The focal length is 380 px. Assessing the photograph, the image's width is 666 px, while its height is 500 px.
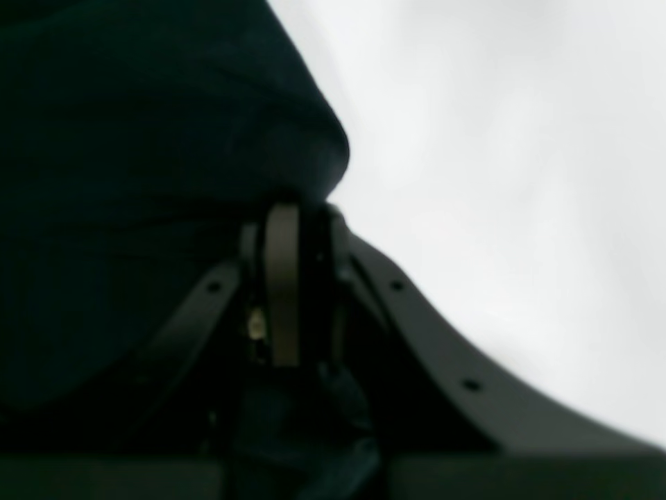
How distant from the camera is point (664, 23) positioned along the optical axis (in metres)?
0.120

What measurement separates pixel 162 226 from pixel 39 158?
46mm

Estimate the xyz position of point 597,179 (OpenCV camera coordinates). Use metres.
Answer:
(0.081, -0.022, 0.123)

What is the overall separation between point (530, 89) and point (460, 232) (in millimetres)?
49

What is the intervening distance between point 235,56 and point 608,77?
11.4 centimetres

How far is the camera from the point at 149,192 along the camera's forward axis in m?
0.117

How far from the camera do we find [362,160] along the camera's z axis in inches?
4.94

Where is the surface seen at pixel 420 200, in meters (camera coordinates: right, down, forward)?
(0.028, -0.016, 0.125)

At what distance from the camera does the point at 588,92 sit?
0.400 feet

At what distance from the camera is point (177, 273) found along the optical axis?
0.398ft

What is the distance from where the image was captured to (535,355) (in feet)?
0.409

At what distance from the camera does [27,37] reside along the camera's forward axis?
0.112m

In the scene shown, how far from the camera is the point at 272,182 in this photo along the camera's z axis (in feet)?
0.379

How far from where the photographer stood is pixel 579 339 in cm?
12.4

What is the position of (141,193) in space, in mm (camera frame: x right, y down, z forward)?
(-61, -18, 117)

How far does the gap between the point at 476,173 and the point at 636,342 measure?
0.072 meters

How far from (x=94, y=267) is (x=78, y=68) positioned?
6.3 cm

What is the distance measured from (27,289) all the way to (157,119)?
2.93 inches
